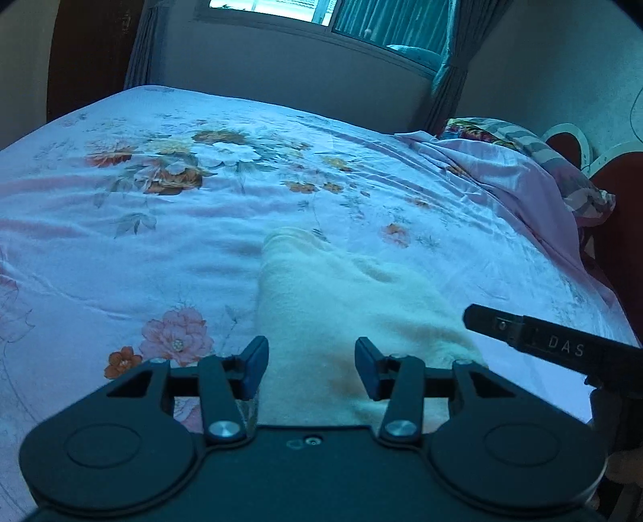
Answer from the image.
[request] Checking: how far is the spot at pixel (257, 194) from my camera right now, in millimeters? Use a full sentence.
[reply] The distance between the lens and the spot at pixel (257, 194) is 431 millimeters.
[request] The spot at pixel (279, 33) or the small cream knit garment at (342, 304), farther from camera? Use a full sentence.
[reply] In this photo, of the spot at pixel (279, 33) and the small cream knit garment at (342, 304), the more distant one is the spot at pixel (279, 33).
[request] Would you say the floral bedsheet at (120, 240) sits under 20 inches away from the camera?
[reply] yes
